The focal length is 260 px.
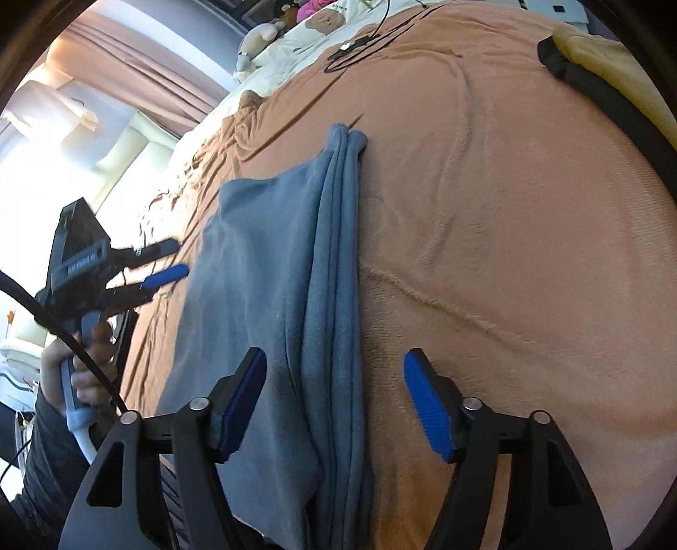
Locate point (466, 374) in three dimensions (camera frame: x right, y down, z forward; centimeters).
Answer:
(6.6, 4.6, 11.9)

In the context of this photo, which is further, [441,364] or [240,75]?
[240,75]

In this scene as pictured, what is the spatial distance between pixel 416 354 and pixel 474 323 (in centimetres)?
4.3

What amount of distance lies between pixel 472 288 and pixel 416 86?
26.1 cm

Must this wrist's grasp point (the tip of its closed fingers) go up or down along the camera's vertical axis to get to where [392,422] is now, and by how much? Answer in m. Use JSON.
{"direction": "down", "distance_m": 0.039}

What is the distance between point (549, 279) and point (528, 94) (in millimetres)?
197

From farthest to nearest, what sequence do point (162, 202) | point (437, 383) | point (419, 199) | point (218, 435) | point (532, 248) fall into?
point (162, 202) → point (419, 199) → point (532, 248) → point (437, 383) → point (218, 435)

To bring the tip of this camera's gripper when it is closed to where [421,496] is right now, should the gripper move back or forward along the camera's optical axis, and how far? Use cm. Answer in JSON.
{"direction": "back", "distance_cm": 3.0}

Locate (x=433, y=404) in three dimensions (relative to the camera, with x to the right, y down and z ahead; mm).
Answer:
(33, 42, 82)

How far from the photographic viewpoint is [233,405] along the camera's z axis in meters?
0.08

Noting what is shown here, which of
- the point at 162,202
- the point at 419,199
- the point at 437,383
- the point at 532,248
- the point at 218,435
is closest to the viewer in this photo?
the point at 218,435

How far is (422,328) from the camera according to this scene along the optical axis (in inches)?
5.64

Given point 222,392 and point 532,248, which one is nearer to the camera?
point 222,392

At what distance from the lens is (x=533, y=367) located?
3.96 inches

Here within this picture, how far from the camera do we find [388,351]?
14.9cm

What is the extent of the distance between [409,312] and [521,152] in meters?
0.14

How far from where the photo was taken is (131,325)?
0.59 metres

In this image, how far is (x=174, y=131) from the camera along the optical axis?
4.116 ft

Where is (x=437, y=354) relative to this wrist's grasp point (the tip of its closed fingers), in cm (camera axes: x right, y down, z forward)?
(5.3, 0.2, 0.3)

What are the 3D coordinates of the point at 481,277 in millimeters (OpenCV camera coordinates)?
(82, -3, 136)

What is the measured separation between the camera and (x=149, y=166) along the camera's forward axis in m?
1.31

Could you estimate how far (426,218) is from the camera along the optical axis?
0.17m

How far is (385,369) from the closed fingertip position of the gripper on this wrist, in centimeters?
3.3

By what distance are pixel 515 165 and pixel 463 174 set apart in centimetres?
4.1

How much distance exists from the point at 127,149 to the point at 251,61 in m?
1.00

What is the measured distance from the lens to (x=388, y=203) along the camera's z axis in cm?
19.7

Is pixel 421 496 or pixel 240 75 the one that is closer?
pixel 421 496
